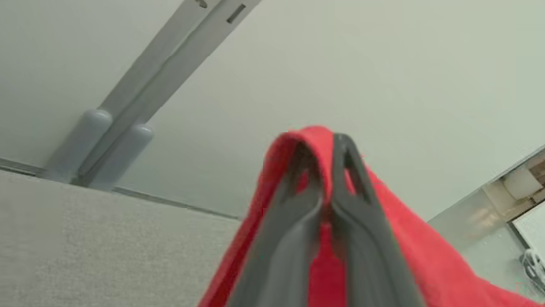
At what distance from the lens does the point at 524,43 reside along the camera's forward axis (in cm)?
65.8

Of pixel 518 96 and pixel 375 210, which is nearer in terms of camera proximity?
pixel 375 210

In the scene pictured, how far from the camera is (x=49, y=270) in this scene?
0.287 metres

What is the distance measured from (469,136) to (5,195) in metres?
0.836

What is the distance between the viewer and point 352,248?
0.073 m

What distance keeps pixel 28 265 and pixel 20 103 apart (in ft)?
1.128

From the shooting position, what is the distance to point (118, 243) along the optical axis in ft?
1.118

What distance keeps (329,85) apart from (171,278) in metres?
0.401

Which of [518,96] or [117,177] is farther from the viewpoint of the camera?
[518,96]

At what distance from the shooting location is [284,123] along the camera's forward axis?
2.219 feet

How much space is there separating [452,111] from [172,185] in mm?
572

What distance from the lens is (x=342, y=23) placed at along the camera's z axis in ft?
1.803

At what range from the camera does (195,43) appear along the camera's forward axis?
20.82 inches

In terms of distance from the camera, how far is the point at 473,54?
65.0 cm

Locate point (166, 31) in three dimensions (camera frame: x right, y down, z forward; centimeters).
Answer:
(-13.7, -16.0, 50.6)

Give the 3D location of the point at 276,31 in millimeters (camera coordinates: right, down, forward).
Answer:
(6, -175, 539)

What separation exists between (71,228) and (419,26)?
535 mm

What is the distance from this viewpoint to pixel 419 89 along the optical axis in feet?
2.248

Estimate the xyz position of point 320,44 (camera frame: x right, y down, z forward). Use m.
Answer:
(0.072, -0.166, 0.570)

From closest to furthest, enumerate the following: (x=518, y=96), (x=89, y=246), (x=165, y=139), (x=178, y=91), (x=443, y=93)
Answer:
(x=89, y=246) < (x=178, y=91) < (x=165, y=139) < (x=443, y=93) < (x=518, y=96)

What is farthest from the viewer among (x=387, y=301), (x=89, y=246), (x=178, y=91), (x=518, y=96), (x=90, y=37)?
(x=518, y=96)

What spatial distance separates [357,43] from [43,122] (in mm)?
470

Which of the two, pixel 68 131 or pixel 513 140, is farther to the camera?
pixel 513 140
